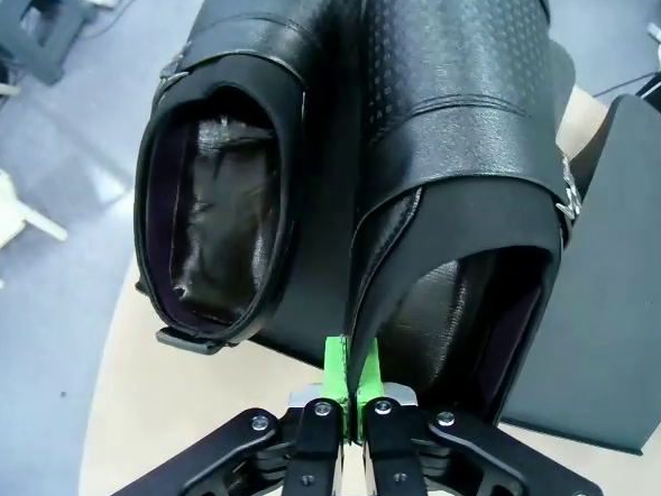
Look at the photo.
Going straight from the perforated shoe at (464, 158) to the spot at (640, 70) covers 176 centimeters.
As the crow flies, the spot at (506, 195) to the spot at (76, 55) is 149 centimeters.
The distance between the lens and the perforated shoe at (464, 158) is 10 centimeters.
The actual distance between the spot at (100, 67) and the spot at (25, 237) is close to 62 centimeters.
The estimated distance from the spot at (464, 70) to the spot at (158, 240) is 14 centimeters.
The range from the camera to the spot at (506, 195) is 10 centimeters.
The distance from the camera to the spot at (158, 240) is 18 centimeters.
